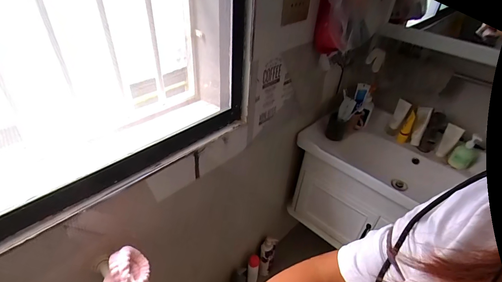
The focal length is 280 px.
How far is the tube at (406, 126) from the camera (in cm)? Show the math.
Edges: (415, 112), (398, 142)
Physical span ≈ 15.3 cm
Span in the image = √((415 − 398)² + (142 − 112)²) = 34 px
Depth = focal length × physical span / span in the image = 280 × 15.3 / 34 = 126.0 cm
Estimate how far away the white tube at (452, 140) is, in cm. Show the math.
Edges: (455, 125), (440, 157)
Physical span ≈ 14.4 cm
Span in the image = √((455 − 440)² + (157 − 125)²) = 35 px
Depth = focal length × physical span / span in the image = 280 × 14.4 / 35 = 115.2 cm
